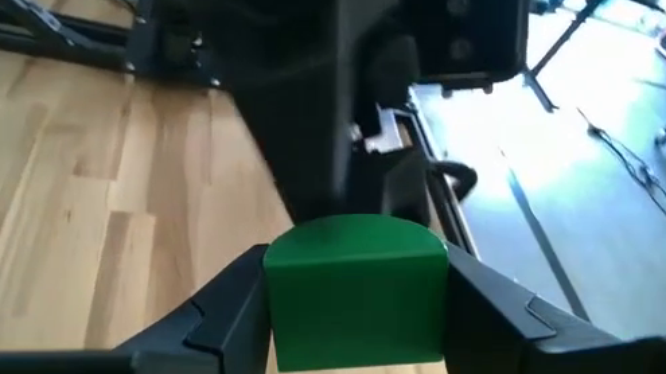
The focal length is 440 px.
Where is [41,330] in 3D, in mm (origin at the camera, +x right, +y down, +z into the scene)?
(-240, 118, 342)

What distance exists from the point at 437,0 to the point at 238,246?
35.3 centimetres

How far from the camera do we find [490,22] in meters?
0.169

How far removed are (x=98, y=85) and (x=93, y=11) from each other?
163 mm

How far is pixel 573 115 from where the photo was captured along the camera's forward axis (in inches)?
124.88

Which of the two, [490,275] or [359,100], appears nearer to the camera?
[490,275]

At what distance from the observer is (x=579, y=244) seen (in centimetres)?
221.0

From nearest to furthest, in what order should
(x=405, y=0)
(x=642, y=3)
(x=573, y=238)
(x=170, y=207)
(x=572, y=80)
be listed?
(x=405, y=0), (x=170, y=207), (x=573, y=238), (x=642, y=3), (x=572, y=80)

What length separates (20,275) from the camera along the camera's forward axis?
1.183 feet

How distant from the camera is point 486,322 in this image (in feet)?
0.245

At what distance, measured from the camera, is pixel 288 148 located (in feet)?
0.306

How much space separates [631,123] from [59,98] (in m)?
3.907

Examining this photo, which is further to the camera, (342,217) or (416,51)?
(416,51)

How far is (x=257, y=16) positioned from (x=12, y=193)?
1.361ft

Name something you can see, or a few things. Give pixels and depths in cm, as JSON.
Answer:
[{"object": "green block", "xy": [355, 291], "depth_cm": 8.8}]

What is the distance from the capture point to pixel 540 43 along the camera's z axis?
347.5cm

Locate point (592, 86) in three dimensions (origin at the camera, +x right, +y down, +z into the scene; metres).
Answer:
(2.072, -0.804, 3.618)

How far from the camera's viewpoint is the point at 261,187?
1.731 ft
